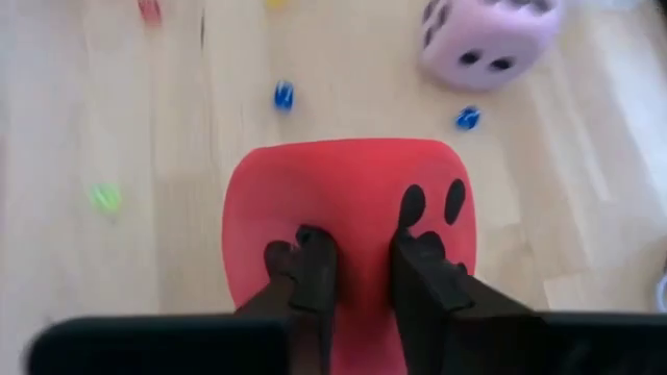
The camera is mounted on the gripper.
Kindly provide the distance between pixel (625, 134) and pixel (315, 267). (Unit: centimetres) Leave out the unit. 37.4
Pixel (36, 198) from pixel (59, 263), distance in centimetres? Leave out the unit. 4.8
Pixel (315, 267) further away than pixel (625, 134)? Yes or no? No.
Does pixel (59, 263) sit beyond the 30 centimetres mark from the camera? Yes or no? No.
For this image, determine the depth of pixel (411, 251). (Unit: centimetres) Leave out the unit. 8.6
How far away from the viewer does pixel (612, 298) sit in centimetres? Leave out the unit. 27.1
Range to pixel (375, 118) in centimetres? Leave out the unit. 27.9
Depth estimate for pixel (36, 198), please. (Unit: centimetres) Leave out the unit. 22.6
